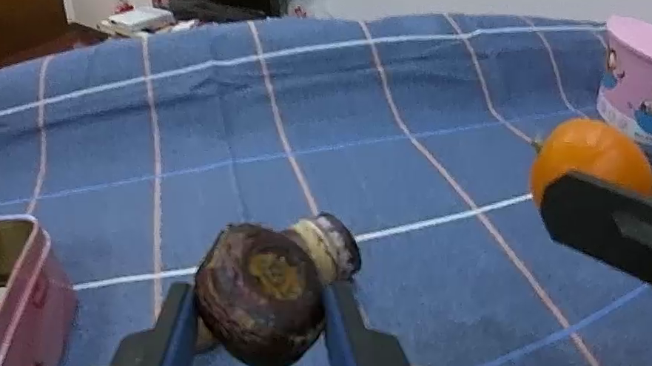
Q1. If this image were mirrored left-to-right, would the orange near (587, 146) then be to the right or left of the dark purple-brown fruit near (258, 285)?
A1. Left

Q2. Which way, right or left, is the correct direction to pan the camera to centre the orange near (587, 146)?
A2. Right

